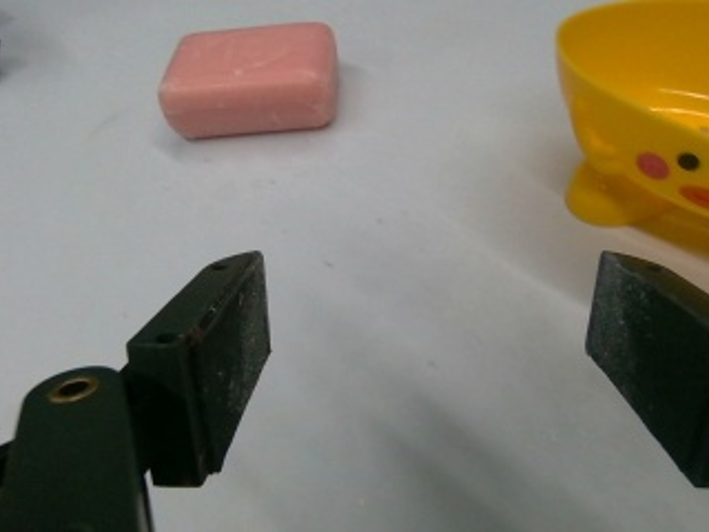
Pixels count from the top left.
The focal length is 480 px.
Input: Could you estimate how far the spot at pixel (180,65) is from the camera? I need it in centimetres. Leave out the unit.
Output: 22.3
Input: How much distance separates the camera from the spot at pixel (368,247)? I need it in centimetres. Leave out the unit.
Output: 18.3
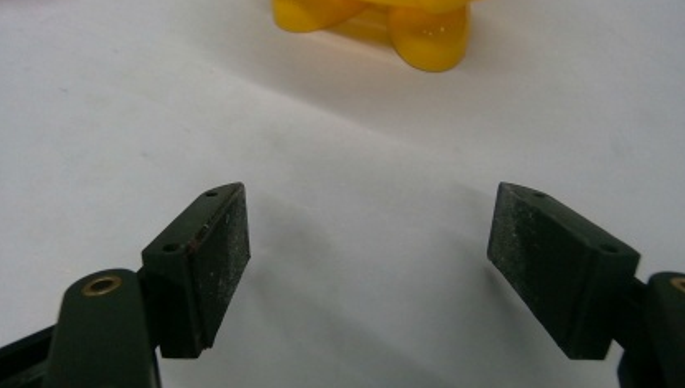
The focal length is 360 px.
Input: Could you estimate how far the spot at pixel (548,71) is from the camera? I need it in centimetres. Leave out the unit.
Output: 14.6
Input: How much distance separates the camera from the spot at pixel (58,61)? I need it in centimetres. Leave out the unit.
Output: 15.6
